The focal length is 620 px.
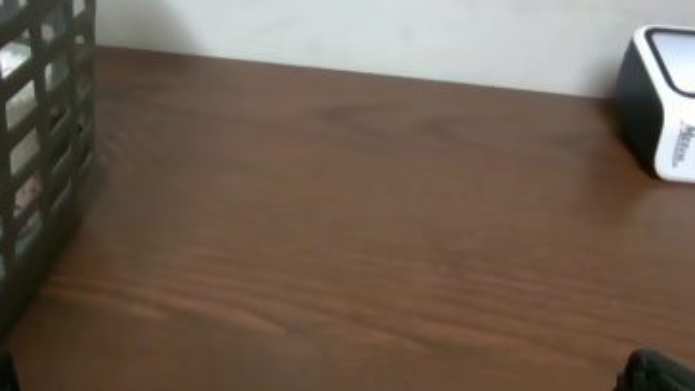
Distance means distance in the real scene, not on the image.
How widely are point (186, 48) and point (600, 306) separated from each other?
1.474ft

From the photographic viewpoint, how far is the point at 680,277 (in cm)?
39.5

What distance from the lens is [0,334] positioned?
296 mm

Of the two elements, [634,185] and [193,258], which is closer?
[193,258]

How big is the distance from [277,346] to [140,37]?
41.5 cm

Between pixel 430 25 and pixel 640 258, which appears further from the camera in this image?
pixel 430 25

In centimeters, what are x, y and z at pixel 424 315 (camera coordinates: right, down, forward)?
(4.2, 6.5, 34.6)

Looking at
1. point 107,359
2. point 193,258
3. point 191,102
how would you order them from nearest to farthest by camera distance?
point 107,359, point 193,258, point 191,102

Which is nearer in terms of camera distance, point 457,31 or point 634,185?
point 634,185

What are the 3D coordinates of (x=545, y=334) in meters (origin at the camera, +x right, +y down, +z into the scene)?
(0.106, 0.075, 0.344)

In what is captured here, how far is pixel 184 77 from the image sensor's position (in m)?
0.57

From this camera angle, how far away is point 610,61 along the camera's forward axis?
597 millimetres

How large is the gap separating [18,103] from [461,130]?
0.36 meters

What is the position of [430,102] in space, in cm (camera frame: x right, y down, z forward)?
(7.5, -8.6, 57.1)

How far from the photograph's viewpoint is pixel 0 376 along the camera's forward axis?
3.49 inches

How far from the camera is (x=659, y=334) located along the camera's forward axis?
0.35m

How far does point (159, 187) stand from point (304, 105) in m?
0.17

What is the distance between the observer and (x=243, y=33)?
602 mm

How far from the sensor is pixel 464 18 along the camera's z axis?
58.2 cm

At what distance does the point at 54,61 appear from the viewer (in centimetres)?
29.8

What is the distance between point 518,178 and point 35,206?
334mm

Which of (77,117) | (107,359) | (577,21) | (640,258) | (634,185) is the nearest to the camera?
(107,359)

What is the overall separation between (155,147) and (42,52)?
0.19 meters
